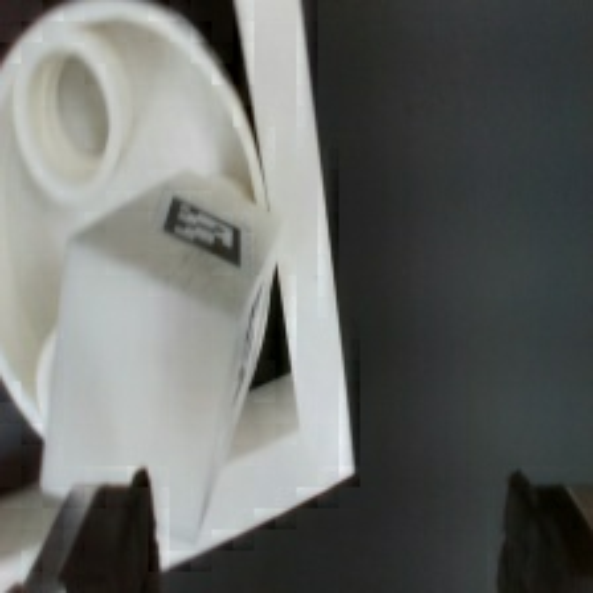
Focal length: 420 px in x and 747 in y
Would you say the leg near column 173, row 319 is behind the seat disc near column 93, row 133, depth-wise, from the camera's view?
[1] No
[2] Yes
1

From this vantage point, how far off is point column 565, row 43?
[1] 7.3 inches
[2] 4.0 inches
1

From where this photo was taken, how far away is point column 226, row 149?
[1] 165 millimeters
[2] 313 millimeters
1

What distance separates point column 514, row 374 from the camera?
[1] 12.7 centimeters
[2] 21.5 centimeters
2

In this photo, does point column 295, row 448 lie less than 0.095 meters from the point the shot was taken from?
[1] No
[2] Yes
1

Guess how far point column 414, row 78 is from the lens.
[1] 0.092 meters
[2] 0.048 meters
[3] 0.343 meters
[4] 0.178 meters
4

